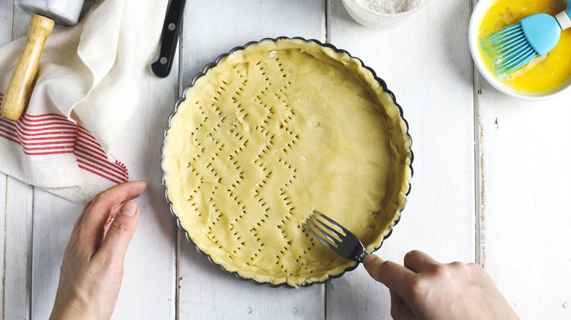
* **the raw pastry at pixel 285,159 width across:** 24.2 cm
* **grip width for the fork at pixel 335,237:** 2.3 cm
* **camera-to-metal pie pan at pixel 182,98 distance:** 58.4 cm
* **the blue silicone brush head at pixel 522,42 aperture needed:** 3.9 cm
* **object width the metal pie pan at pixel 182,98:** 24.7 cm
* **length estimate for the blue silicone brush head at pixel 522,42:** 9.1 cm
